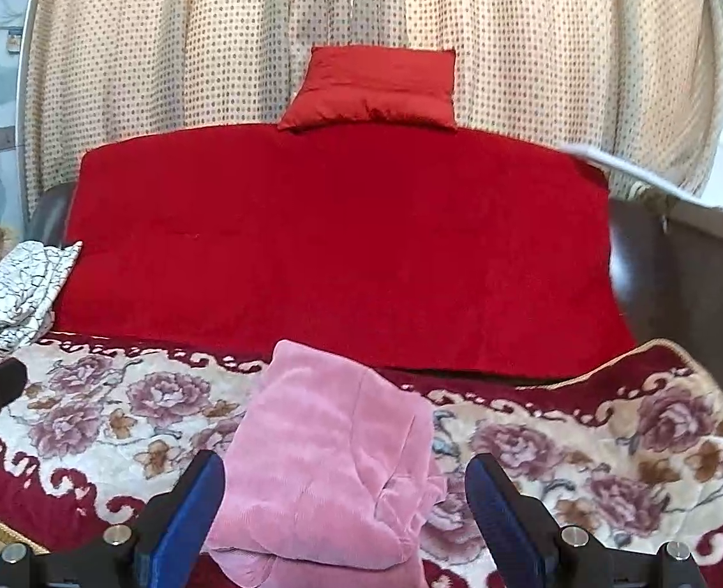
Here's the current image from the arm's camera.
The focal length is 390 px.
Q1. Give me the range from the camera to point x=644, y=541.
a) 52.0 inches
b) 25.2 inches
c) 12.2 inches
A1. c)

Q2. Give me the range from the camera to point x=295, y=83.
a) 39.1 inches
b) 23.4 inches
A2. a)

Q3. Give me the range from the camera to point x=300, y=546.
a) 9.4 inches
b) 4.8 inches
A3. a)

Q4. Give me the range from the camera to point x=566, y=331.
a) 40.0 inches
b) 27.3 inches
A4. b)

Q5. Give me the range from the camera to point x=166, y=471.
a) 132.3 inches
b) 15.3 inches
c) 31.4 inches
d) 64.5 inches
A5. b)

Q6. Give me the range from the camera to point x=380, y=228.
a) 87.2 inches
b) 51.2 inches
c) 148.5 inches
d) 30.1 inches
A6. d)

